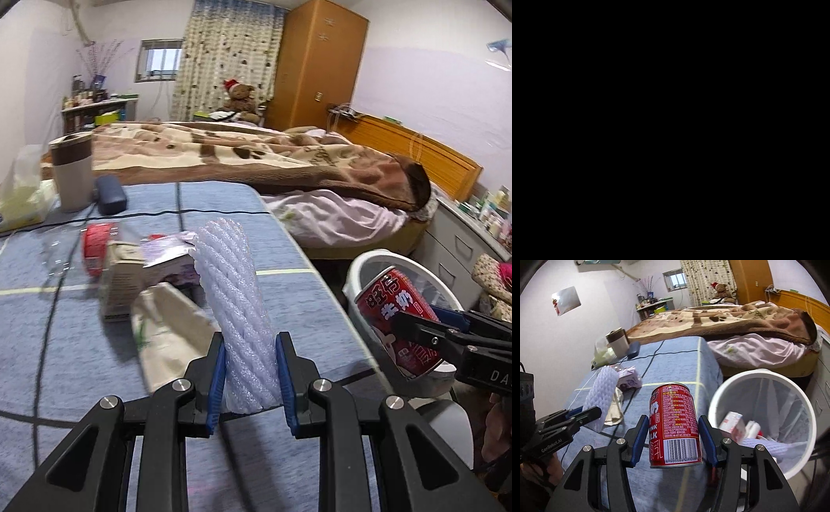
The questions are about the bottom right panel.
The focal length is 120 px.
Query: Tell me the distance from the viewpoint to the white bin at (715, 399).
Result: The distance between the lens and the white bin at (715, 399) is 0.210m.
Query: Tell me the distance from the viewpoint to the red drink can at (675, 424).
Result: The distance between the lens and the red drink can at (675, 424) is 0.098m.
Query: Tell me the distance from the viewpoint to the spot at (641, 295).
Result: The distance between the lens and the spot at (641, 295) is 2.089m.
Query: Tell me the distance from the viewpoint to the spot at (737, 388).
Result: The distance between the lens and the spot at (737, 388) is 0.241m.
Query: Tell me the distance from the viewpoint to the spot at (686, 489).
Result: The distance between the lens and the spot at (686, 489) is 0.121m.
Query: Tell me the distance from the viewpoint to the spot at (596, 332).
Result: The distance between the lens and the spot at (596, 332) is 1.322m.
